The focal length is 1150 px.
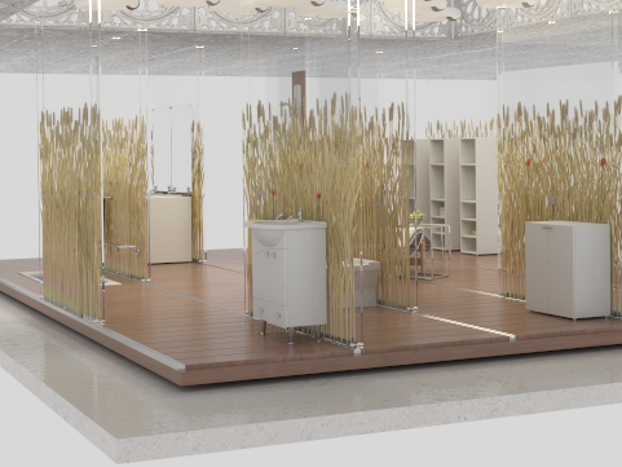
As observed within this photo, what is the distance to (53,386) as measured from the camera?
7.36 meters

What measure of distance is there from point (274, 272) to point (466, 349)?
142 centimetres

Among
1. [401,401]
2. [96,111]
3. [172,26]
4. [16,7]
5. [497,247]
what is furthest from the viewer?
[497,247]

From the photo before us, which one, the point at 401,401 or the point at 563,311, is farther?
the point at 563,311

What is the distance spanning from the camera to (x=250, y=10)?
898 centimetres

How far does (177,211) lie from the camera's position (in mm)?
13748

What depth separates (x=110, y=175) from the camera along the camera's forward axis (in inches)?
495

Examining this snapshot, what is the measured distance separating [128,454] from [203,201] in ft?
25.6

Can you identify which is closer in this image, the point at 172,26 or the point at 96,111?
the point at 96,111

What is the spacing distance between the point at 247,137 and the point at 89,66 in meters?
1.38

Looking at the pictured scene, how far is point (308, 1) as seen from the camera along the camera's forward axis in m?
8.07

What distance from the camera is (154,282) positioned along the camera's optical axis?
11754 millimetres

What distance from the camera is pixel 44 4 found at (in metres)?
13.0

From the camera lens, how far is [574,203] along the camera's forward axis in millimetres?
9487

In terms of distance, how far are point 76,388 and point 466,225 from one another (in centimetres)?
836

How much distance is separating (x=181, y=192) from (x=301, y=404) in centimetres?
756

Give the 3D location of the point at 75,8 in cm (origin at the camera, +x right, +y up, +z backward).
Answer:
(-188, 179, -898)

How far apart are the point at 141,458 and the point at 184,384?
110 cm

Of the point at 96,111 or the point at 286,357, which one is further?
the point at 96,111

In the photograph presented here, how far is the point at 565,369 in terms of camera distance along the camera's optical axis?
7.93m

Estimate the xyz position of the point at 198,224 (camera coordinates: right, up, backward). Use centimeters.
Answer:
(-135, 11, -1367)

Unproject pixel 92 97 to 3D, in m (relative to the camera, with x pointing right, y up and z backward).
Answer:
(-1.68, 1.04, -8.68)

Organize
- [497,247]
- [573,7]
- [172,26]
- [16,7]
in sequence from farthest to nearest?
[497,247]
[172,26]
[16,7]
[573,7]
